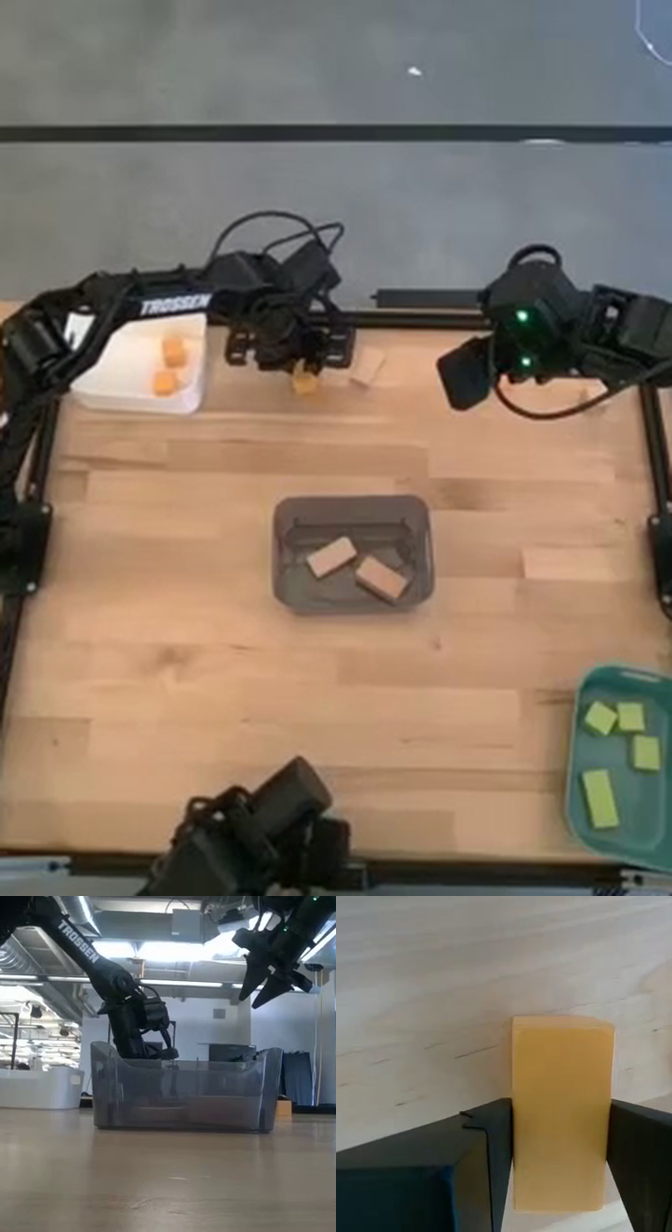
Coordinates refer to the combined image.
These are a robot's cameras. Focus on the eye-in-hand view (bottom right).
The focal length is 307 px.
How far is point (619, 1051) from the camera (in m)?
0.114
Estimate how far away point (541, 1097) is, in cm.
8.8
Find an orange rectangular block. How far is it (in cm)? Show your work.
Position in the image: (562, 1111)
Endpoints: (514, 1114), (609, 1114)
Span in the image = 609 - 514 = 95 px
Physical span ≈ 2.8 cm
Distance from the camera = focal length * physical span / span in the image = 307 * 2.8 / 95 = 9.0 cm
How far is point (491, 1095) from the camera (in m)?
0.107
